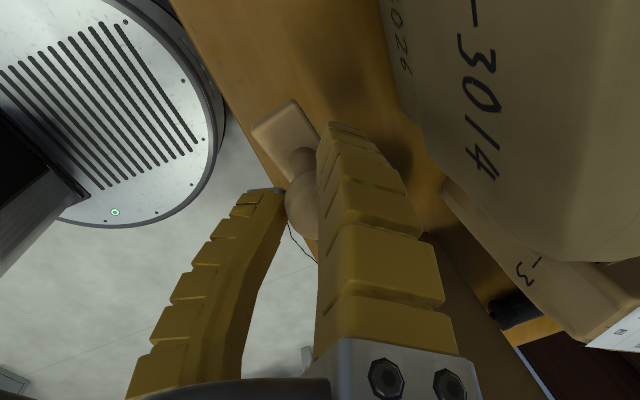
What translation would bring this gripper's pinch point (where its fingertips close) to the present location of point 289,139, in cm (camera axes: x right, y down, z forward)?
(-1.6, -3.2, 2.4)

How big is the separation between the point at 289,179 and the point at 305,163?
0.086 feet

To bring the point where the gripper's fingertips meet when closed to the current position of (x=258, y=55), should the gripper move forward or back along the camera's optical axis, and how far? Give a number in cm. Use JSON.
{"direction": "forward", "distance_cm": 7.4}

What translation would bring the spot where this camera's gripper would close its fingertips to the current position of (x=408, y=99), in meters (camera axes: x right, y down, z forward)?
(0.066, -0.072, 0.080)

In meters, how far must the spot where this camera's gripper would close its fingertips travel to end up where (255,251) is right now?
0.044

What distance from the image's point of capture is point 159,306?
1340 millimetres

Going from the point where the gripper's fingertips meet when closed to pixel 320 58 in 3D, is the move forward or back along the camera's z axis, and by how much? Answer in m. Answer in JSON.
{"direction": "forward", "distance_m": 0.081}

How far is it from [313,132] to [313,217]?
2.50 inches

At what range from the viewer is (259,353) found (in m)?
1.665

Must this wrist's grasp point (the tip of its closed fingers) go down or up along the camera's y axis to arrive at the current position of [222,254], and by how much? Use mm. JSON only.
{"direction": "down", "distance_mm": 22}

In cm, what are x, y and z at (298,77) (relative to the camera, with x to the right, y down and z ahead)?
(-1.6, -9.3, 22.7)

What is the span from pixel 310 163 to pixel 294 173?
0.011m

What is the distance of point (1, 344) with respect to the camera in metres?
1.323

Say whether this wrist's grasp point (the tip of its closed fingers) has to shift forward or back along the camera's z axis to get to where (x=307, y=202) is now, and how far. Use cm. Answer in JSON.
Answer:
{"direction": "back", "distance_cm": 2.0}

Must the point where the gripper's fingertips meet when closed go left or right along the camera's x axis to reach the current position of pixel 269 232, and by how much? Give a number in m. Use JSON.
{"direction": "left", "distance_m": 0.020}

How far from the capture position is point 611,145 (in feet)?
0.221

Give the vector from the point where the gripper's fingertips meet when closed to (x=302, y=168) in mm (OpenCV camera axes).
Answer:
(-8, -14, 10)

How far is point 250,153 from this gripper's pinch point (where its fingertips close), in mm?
903

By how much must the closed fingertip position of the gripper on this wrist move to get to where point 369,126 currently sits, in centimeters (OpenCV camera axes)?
(4.3, -6.2, 11.7)

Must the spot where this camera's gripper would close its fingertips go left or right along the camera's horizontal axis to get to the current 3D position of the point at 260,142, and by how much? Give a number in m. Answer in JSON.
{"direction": "left", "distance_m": 0.032}
